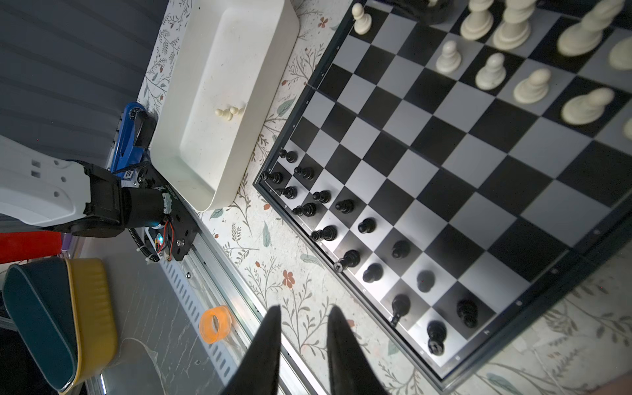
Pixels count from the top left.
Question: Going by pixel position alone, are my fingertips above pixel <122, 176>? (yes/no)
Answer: no

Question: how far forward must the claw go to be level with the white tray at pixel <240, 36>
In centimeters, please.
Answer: approximately 32.6 cm

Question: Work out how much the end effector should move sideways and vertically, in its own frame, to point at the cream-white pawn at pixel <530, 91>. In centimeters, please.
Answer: 14.3 cm right; 7.8 cm up

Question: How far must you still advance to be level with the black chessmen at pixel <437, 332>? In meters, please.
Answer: approximately 0.036 m

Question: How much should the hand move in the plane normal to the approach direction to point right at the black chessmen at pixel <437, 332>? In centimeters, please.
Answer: 9.6 cm right; 6.8 cm down

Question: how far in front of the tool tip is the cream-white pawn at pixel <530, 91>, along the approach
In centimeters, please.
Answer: approximately 8.7 cm

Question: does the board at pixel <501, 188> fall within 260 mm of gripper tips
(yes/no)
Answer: yes

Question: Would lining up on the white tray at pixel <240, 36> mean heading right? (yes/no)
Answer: no

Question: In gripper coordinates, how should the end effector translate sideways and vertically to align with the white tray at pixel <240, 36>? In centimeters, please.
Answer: 9.0 cm left; 13.2 cm up

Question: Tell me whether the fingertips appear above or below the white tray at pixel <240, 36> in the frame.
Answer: below

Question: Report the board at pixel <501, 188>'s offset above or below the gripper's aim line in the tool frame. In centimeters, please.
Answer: 2.2 cm up

